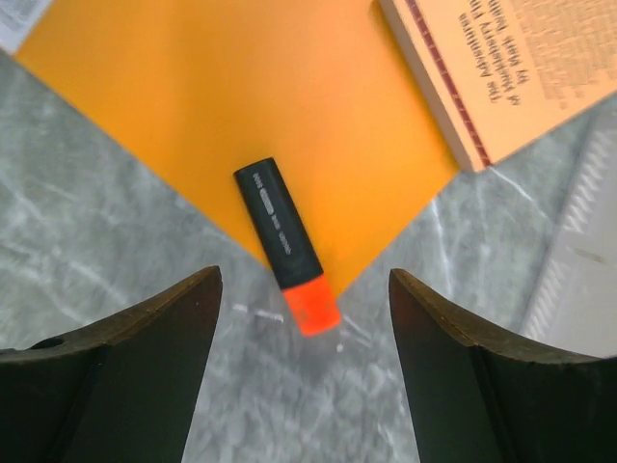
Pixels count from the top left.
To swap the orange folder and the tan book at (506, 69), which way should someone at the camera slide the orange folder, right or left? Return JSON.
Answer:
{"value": "right"}
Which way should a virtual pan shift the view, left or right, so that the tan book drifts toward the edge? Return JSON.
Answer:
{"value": "left"}
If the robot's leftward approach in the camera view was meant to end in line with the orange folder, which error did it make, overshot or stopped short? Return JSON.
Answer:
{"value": "stopped short"}
